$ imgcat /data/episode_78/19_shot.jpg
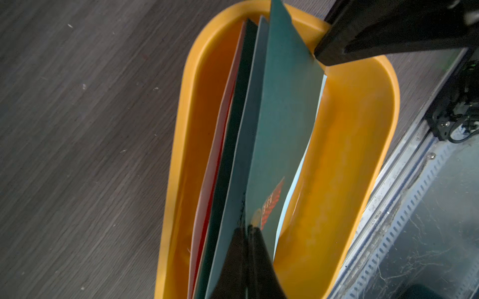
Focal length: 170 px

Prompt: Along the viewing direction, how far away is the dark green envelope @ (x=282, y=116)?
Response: around 11.2 cm

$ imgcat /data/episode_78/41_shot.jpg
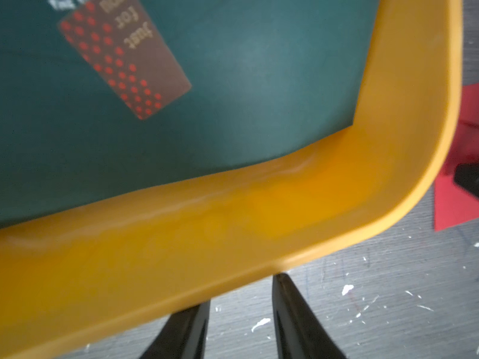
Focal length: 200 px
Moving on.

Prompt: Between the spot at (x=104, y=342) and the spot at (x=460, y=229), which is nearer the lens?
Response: the spot at (x=104, y=342)

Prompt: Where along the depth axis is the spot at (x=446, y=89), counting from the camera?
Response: around 6.6 cm

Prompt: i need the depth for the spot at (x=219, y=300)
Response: around 14.6 cm

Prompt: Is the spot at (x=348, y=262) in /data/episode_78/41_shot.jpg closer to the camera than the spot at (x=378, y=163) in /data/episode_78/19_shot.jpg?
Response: no

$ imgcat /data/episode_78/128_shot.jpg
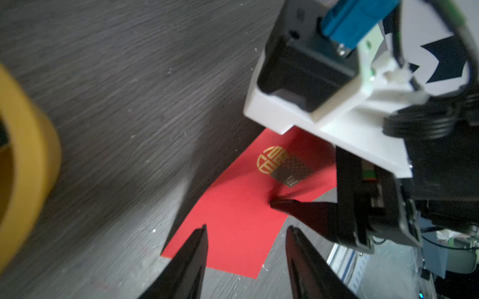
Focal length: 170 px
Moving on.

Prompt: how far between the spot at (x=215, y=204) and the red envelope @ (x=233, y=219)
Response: around 2.4 cm

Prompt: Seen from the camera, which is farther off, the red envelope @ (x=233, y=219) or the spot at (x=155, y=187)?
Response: the red envelope @ (x=233, y=219)

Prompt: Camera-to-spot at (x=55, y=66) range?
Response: around 9.6 cm

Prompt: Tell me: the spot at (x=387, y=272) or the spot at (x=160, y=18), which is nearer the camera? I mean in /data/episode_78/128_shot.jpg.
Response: the spot at (x=160, y=18)

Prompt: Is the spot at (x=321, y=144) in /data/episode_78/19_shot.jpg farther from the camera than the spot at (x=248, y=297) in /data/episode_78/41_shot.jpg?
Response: yes

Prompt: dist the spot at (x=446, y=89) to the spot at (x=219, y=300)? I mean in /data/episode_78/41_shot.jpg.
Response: around 15.9 cm

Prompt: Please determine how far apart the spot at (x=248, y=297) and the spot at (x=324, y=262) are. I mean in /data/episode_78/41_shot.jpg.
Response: around 6.3 cm

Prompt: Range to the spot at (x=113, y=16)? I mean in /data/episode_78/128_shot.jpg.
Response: around 11.1 cm

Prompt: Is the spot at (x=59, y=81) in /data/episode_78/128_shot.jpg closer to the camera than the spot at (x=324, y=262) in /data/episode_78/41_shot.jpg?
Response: yes

